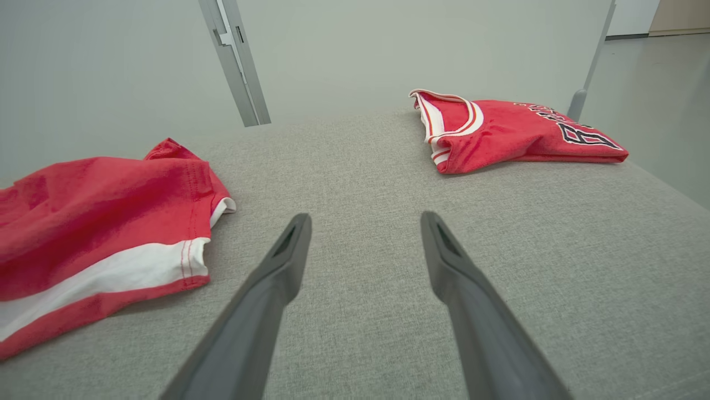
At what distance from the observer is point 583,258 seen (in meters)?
0.203

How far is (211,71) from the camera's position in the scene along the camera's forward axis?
68.8 centimetres

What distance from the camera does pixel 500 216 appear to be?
23.8cm

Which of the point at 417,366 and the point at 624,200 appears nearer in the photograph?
the point at 417,366

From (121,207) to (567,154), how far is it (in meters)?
0.427

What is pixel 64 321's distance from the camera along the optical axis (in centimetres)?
18.6

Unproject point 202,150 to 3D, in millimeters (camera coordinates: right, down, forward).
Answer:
(-216, -68, 389)

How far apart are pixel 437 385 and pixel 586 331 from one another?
0.334ft

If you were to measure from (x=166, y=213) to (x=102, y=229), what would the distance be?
0.048 metres

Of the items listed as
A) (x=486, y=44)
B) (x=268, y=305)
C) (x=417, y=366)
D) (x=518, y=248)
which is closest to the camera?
(x=268, y=305)

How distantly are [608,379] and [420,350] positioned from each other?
0.108 meters

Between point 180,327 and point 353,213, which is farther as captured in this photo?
point 353,213

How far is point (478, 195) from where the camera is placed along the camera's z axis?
258 millimetres

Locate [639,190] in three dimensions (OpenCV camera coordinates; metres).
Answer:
(0.279, -0.007, 0.255)

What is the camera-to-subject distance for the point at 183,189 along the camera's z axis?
9.20 inches

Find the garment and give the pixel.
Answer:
(105, 222)

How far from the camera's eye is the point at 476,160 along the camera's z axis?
283mm

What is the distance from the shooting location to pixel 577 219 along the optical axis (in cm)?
23.0
